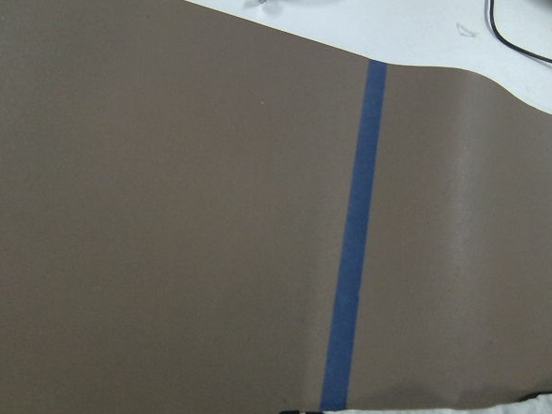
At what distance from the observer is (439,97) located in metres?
0.233

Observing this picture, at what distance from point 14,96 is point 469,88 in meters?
0.224

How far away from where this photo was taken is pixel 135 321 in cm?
16.3

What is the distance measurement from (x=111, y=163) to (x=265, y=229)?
0.235 ft

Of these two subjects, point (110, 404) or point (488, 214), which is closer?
point (110, 404)

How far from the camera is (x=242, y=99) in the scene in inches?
8.26

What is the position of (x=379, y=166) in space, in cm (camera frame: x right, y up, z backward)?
(5.0, 2.0, -21.1)

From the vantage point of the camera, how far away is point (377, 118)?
22.1 centimetres

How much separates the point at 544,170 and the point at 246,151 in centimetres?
15.9

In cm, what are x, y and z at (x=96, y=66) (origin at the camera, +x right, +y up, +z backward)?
(-8.3, 6.5, -20.1)

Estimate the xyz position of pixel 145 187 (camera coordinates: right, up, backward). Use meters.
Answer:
(-0.055, 0.008, -0.184)

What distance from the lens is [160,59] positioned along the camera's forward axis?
20.9 centimetres

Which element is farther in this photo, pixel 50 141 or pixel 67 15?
pixel 67 15

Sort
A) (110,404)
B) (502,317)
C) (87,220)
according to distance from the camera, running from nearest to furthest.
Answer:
(110,404) → (87,220) → (502,317)

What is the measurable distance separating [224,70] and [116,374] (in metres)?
0.143

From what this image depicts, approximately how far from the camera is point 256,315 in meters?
0.173

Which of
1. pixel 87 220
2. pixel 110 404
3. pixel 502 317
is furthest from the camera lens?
pixel 502 317

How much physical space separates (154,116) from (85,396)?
117 millimetres

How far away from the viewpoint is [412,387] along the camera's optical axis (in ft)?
0.574

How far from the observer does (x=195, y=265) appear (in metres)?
0.176

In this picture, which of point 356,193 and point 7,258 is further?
point 356,193

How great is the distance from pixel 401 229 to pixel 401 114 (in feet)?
0.208

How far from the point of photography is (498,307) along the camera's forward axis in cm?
19.5
